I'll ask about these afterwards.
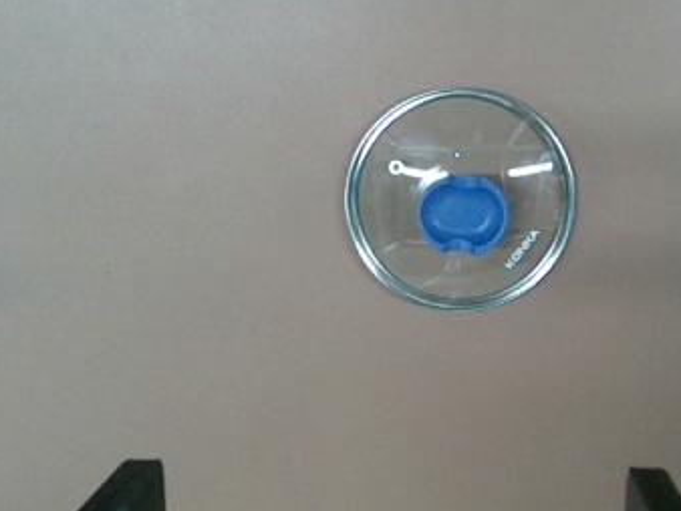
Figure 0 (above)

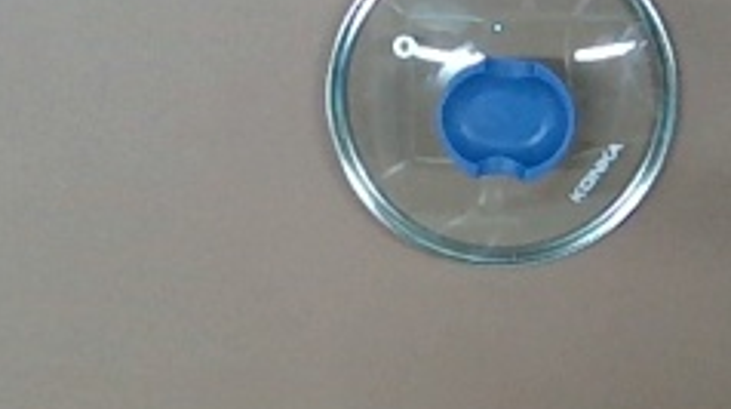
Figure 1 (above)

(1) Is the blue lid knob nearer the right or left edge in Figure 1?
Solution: right
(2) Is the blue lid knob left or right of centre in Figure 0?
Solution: right
